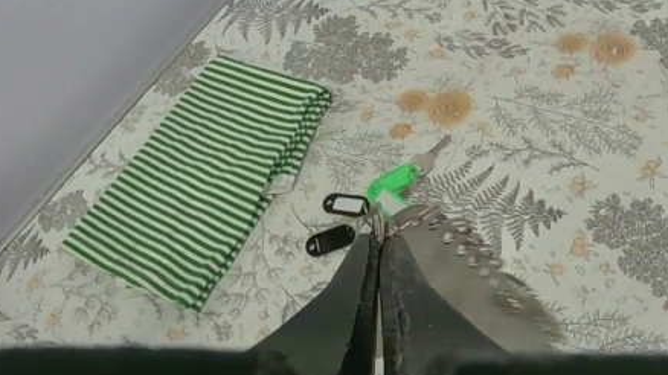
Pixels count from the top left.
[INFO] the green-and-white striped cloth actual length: 0.27 metres
